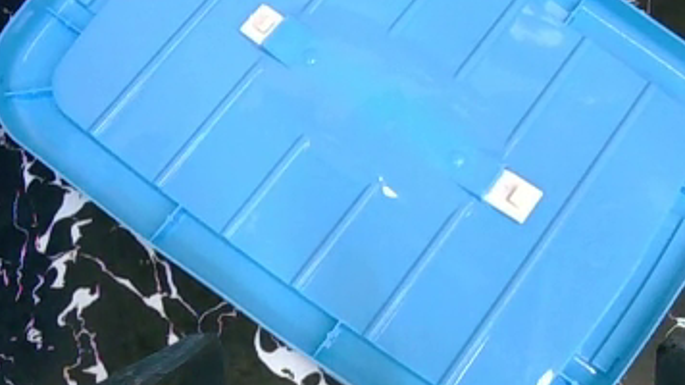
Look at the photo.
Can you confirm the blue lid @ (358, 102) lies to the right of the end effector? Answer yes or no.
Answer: no
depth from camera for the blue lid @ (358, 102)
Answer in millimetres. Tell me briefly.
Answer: Looks like 373 mm.
